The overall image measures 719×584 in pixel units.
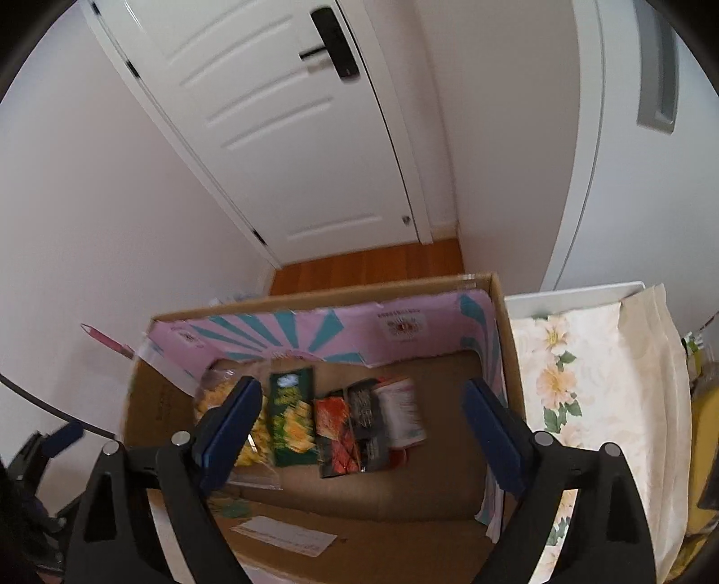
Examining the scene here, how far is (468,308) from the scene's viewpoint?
0.158m

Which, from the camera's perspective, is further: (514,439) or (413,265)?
(413,265)

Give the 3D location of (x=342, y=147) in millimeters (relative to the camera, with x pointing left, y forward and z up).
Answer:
(62, 869, 571)

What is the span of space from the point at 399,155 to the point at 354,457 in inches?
38.25

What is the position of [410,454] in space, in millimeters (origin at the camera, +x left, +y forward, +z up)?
(-39, 187, -113)

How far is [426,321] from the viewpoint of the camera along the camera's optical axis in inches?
6.87

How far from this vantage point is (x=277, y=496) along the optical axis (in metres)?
0.195

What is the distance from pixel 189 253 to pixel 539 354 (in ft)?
3.744

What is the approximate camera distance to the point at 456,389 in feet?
0.661

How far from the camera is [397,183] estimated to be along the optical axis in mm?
994

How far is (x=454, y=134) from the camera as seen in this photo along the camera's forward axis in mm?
605

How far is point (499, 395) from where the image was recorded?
0.122 meters

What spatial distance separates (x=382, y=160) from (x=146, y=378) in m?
0.973

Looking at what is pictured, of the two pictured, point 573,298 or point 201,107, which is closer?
point 573,298

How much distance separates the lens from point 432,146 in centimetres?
83.5

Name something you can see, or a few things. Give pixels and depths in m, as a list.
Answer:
- box [508, 360]: 0.114 m

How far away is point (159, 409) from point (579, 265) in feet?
1.420
